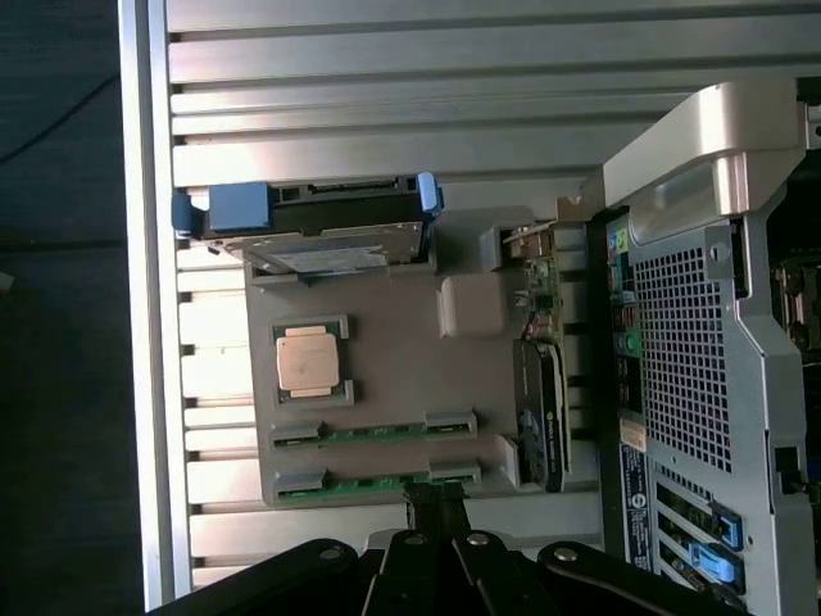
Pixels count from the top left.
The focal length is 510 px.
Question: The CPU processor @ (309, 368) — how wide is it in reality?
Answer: 4.5 cm.

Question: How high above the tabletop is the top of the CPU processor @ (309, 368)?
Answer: 2.3 cm.

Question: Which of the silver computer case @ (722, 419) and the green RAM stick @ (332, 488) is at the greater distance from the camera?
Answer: The green RAM stick.

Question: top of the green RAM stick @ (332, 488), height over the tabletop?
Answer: 3.5 cm.

